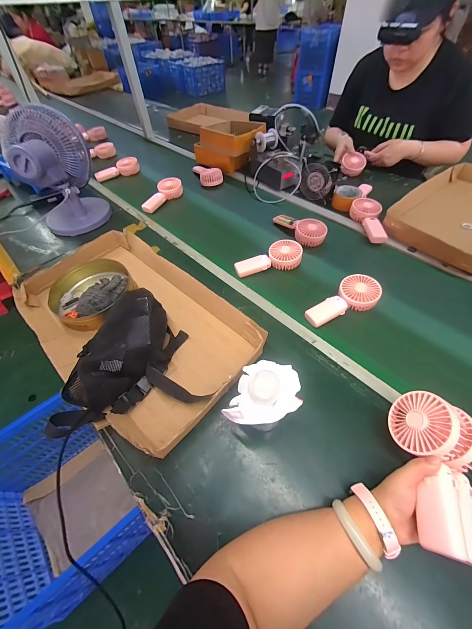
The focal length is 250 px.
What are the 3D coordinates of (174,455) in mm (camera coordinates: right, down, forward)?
(-102, 236, 419)

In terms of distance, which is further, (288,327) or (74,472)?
(74,472)

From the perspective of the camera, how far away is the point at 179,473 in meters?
0.401

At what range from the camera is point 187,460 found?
41.3 centimetres

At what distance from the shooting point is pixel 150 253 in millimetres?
674

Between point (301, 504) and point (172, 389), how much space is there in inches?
10.88

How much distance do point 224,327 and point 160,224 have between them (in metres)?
0.485

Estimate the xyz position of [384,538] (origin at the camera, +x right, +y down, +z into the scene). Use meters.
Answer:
(0.180, 0.272, 0.304)

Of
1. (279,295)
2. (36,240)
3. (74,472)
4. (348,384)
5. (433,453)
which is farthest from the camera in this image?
(74,472)

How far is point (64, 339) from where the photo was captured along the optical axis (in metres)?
0.577

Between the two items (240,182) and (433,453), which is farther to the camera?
(240,182)

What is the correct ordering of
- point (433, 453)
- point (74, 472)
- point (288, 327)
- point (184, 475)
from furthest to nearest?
point (74, 472) > point (288, 327) > point (184, 475) > point (433, 453)

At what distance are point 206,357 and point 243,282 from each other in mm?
234

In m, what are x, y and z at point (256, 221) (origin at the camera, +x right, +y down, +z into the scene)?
(0.069, -0.312, 0.837)

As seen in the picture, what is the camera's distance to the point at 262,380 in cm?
34.1

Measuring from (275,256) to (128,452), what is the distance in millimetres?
541

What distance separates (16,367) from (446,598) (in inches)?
60.84

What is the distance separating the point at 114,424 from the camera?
407mm

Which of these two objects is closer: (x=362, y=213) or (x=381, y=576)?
(x=381, y=576)

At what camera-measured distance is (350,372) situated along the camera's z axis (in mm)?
488

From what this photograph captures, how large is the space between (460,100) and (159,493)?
1.340 m

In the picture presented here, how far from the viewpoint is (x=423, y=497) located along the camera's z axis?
312mm

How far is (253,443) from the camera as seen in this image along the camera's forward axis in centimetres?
42.3
